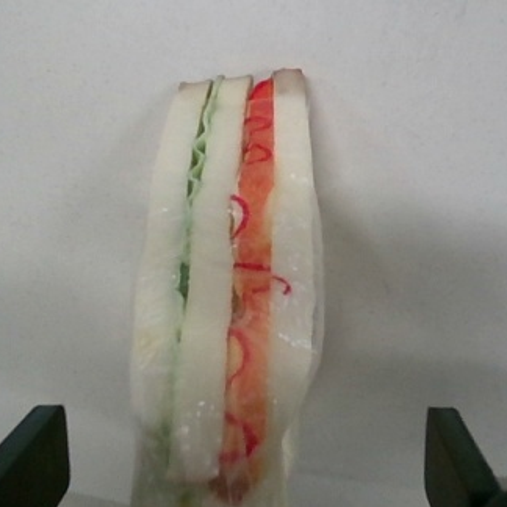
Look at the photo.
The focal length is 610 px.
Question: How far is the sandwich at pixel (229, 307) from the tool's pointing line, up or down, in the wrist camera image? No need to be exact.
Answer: 3 cm up

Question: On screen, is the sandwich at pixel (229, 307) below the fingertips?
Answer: no

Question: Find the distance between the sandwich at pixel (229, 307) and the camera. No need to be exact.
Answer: roughly 16 cm

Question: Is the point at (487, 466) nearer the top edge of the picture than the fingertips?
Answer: no

